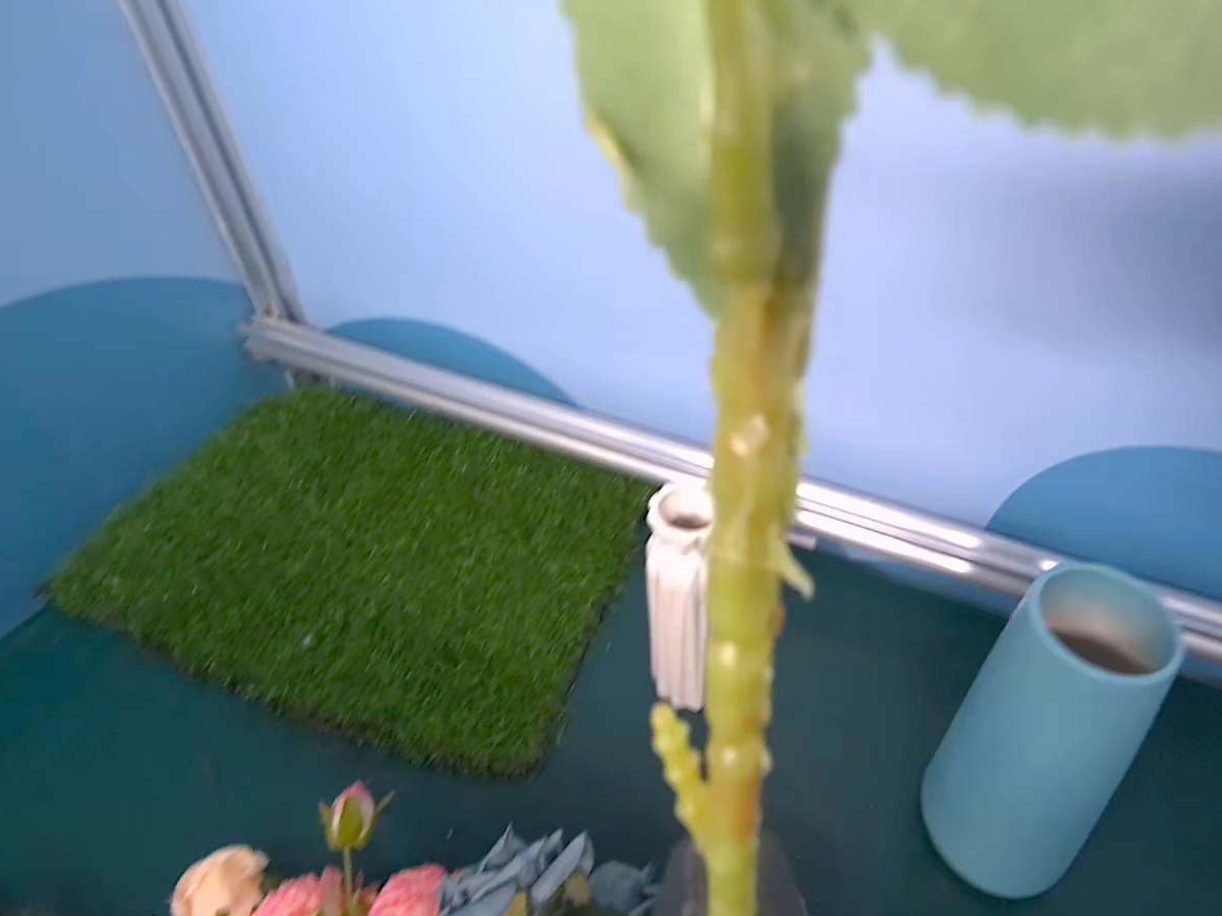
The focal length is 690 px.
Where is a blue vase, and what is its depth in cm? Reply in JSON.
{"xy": [1073, 681], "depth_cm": 33.4}
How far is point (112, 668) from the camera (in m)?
0.57
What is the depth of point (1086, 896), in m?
0.47
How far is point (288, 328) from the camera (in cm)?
76.7
